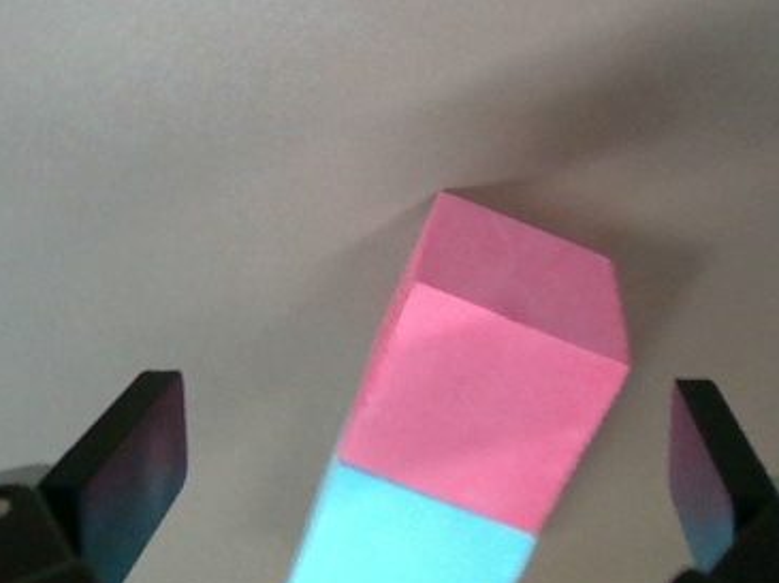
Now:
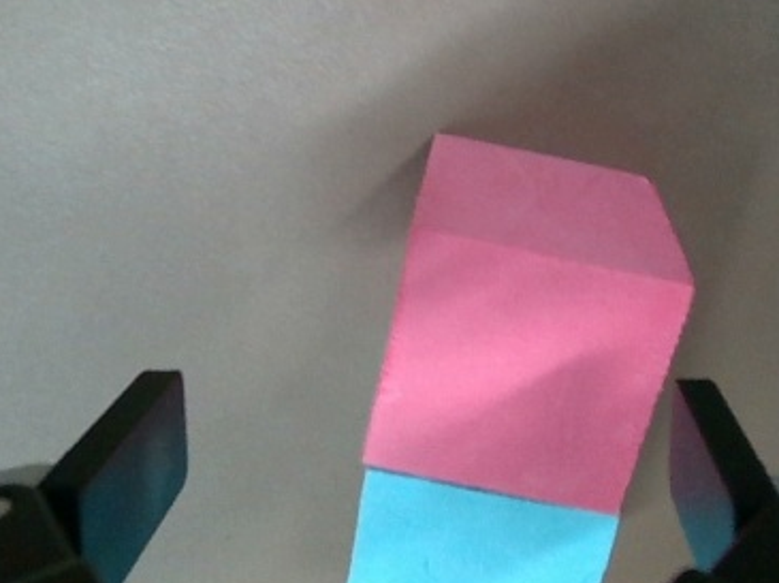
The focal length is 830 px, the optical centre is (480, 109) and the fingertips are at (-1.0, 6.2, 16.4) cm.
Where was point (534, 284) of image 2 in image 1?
[500, 344]
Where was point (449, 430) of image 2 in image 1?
[411, 446]
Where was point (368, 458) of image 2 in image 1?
[338, 455]
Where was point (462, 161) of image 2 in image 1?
[458, 221]
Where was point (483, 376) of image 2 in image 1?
[446, 409]
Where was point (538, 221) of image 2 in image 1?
[513, 288]
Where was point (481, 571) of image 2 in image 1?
[417, 564]
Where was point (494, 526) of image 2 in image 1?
[435, 529]
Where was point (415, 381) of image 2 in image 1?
[391, 403]
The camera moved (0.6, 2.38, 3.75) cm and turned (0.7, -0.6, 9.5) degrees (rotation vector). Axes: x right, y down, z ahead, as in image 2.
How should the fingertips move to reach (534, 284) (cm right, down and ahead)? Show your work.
Match in image 1: (500, 344)
Lens distortion: small
With the camera's turn undone = (500, 344) rotated by (-0.7, 0.6, -9.5) degrees = (548, 348)
Shift in y = 348 - 284 = 64 px
Pixels from centre = 348 - 109 = 239 px
Depth = (focal length * move down - pixels from centre * move ahead) / shift = (830 * 2.38 - 239 * 3.75) / 64 = (1975.4 - 896.25) / 64 = 1079.15 / 64 = 16.9 cm
Right of the camera = (x - centre x) * depth / focal length = (534 - 480) * 16.9 / 830 = 1.1 cm
Down from the camera = (y - centre y) * depth / focal length = (284 - 109) * 16.9 / 830 = 3.6 cm
Offset = (right, down, depth) - fingertips = (1.1, 3.6, 16.9) - (-1.0, 6.2, 16.4) = (2.1, -2.6, 0.5) cm
Would closing now pinch that exact spot? no
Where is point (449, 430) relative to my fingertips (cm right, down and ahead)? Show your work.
Match in image 1: (411, 446)
Lens distortion: small
With the camera's turn undone = (411, 446) rotated by (-0.7, 0.6, -9.5) degrees = (477, 464)
Shift in y = 464 - 430 = 34 px
Pixels from centre = 464 - 109 = 355 px
Depth = (focal length * move down - pixels from centre * move ahead) / shift = (830 * 2.38 - 355 * 3.75) / 34 = (1975.4 - 1331.25) / 34 = 644.15 / 34 = 18.9 cm
Right of the camera = (x - centre x) * depth / focal length = (449 - 480) * 18.9 / 830 = -0.7 cm
Down from the camera = (y - centre y) * depth / focal length = (430 - 109) * 18.9 / 830 = 7.3 cm
Offset = (right, down, depth) - fingertips = (-0.7, 7.3, 18.9) - (-1.0, 6.2, 16.4) = (0.3, 1.1, 2.5) cm
Would closing now pinch that exact spot? no
